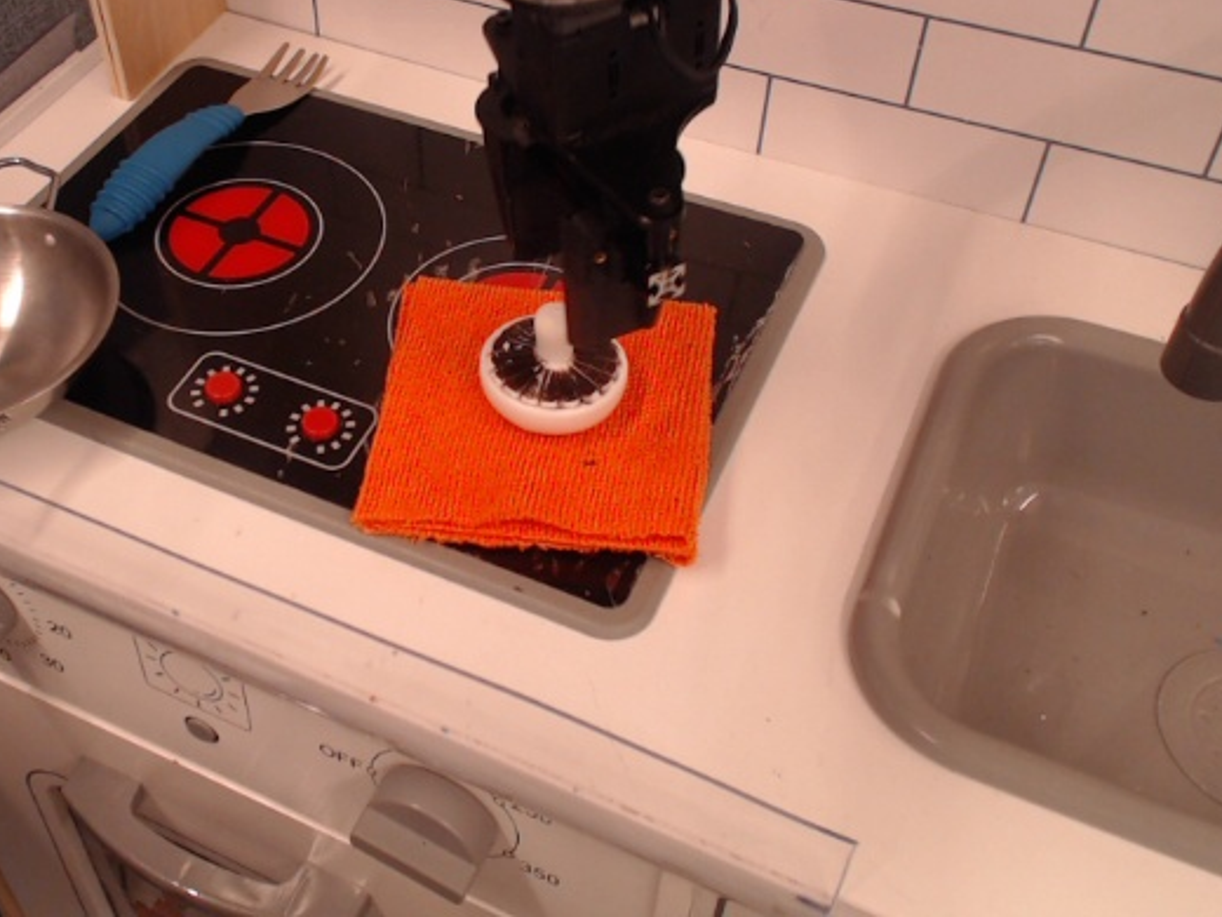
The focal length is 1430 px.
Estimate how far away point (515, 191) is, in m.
0.41
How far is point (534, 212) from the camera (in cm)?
42.1
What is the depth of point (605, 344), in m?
0.39
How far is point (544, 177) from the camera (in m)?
0.42
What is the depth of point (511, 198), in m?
0.41
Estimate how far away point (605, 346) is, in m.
0.39
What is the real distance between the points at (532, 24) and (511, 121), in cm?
5.4
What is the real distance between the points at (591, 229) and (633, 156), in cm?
2.1
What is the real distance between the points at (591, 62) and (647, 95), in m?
0.02
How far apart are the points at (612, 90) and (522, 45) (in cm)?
2.6
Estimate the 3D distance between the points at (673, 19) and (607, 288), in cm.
6.9
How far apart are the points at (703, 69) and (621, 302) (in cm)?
6.6
